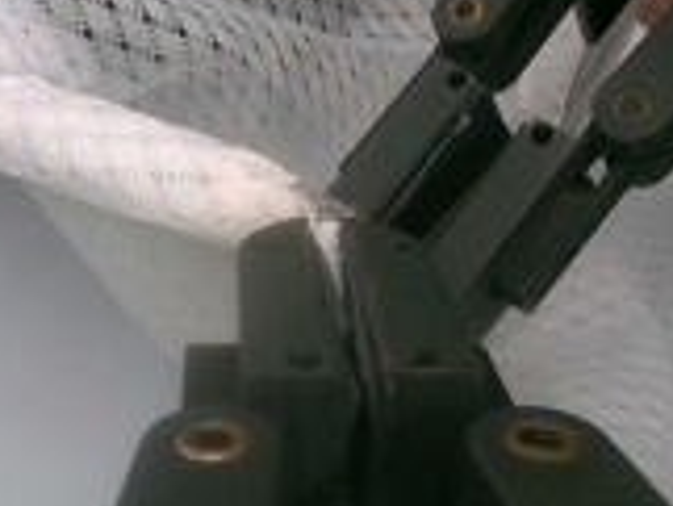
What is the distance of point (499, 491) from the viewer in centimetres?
6.6

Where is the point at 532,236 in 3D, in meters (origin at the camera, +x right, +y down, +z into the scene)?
(0.030, -0.003, 0.143)

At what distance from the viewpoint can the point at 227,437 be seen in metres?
0.07

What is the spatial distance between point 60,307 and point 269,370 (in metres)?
0.13

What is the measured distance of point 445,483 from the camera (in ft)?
0.26

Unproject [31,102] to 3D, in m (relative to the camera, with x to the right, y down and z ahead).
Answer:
(-0.044, -0.022, 0.127)

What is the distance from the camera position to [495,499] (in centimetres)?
6.6

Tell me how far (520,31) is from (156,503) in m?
0.12

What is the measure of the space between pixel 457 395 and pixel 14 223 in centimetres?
16.1

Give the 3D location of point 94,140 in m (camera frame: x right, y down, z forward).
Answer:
(-0.034, -0.016, 0.122)

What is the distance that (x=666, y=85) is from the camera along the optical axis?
0.471 feet

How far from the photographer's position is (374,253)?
101 millimetres

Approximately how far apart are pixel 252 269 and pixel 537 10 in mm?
87

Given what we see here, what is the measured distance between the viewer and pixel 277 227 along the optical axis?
116 mm

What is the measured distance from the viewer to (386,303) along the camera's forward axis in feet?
0.30

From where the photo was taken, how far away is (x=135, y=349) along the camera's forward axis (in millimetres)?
199
